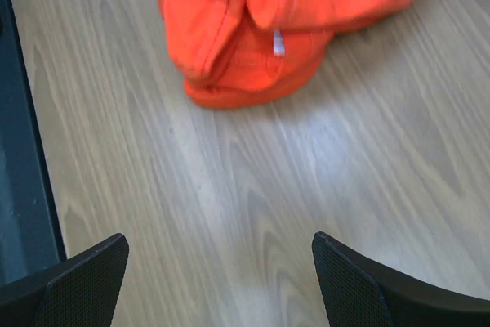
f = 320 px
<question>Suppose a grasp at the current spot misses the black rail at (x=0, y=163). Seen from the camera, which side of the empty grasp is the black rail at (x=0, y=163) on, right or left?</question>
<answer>Left.</answer>
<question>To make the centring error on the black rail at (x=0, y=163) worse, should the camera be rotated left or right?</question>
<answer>Right.</answer>
